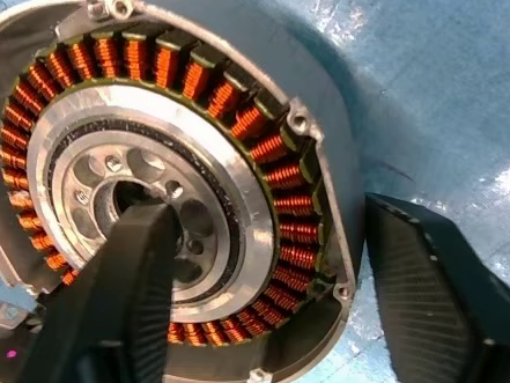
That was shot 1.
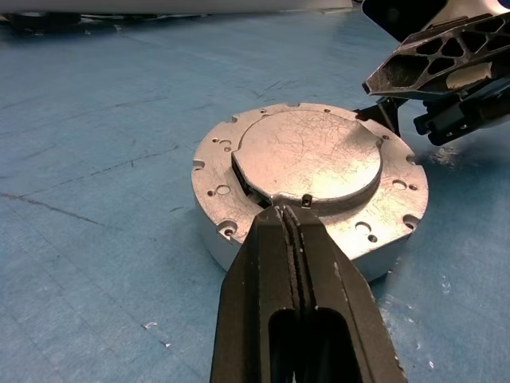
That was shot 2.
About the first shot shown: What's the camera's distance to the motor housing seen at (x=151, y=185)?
Approx. 9.6 cm.
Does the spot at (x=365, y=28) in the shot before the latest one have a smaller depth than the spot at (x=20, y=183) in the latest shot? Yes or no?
Yes.
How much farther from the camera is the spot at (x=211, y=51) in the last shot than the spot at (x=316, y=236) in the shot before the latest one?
33.7 cm.
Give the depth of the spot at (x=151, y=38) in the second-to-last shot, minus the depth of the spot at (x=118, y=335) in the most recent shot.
-2.2 cm.
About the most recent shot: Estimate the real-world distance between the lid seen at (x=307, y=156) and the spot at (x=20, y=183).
Approx. 15.4 cm.
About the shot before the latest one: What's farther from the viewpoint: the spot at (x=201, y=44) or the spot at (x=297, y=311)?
The spot at (x=297, y=311).
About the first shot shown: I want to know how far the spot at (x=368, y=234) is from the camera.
Approx. 10.7 cm.
